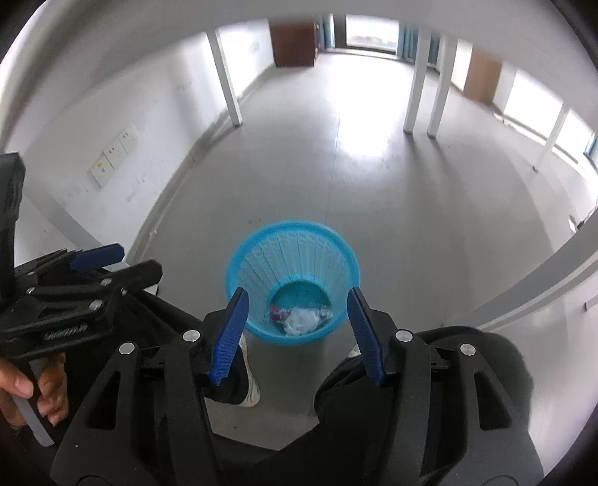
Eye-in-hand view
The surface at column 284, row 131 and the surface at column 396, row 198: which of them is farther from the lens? surface at column 284, row 131
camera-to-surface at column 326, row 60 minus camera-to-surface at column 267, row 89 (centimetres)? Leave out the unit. 45.0
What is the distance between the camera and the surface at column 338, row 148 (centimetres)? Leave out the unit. 100.3
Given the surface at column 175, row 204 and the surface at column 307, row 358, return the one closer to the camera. surface at column 307, row 358
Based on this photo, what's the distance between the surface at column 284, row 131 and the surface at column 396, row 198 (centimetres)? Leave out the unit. 68.6
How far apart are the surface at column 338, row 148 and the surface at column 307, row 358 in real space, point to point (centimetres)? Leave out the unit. 87.7
